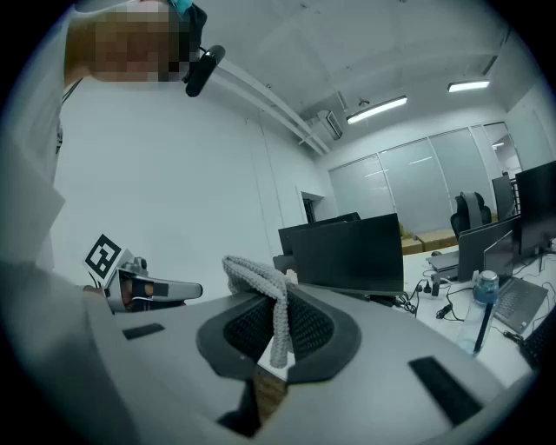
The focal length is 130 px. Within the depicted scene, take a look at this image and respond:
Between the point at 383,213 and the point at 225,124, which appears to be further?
the point at 383,213

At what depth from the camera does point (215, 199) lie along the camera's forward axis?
1.054m

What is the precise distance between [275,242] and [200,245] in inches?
32.37

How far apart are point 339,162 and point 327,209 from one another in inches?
44.59

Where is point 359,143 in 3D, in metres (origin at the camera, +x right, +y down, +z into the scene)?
(1.723, -1.720, 2.423)

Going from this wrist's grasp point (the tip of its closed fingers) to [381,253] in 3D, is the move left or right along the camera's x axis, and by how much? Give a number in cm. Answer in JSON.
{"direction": "right", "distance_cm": 39.6}

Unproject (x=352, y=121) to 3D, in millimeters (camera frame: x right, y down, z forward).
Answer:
(1251, -1770, 1828)

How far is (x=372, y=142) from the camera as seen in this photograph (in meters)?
2.249

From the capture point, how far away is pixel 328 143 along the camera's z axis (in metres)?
2.851

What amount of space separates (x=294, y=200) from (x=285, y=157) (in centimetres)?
75.4

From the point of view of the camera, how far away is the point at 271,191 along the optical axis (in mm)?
1631

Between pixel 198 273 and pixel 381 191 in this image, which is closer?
pixel 198 273

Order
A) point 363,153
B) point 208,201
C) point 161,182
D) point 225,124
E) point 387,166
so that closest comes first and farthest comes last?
1. point 161,182
2. point 208,201
3. point 225,124
4. point 387,166
5. point 363,153

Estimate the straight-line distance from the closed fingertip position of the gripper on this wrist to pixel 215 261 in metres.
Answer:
1.024

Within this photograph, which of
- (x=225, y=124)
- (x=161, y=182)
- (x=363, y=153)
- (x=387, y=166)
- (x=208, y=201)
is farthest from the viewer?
(x=363, y=153)

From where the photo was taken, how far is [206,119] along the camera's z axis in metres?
1.078

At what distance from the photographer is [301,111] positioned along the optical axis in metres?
2.292

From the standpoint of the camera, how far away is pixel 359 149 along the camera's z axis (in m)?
2.447

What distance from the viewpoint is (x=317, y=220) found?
3196 mm

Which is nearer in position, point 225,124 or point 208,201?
point 208,201

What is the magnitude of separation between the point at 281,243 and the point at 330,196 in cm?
228.7

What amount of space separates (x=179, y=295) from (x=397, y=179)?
3.252 metres

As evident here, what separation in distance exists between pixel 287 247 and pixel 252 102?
1776mm

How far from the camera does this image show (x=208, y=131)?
1.083 metres

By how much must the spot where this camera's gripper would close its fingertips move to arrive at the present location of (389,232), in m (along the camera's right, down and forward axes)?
(0.409, -0.012, 0.302)

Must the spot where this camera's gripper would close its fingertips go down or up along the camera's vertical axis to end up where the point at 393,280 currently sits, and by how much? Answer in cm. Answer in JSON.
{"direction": "down", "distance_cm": 17.5}

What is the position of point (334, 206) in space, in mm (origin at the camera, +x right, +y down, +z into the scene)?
(1218, -349, 2918)
